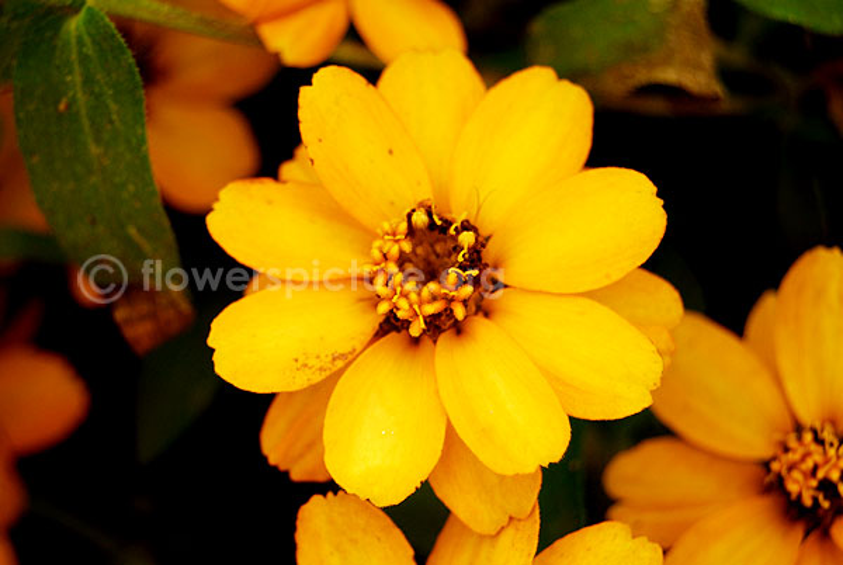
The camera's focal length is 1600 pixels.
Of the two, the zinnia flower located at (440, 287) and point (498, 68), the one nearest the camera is the zinnia flower located at (440, 287).
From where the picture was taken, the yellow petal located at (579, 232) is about 14 centimetres away.
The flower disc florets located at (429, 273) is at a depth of 15 centimetres.
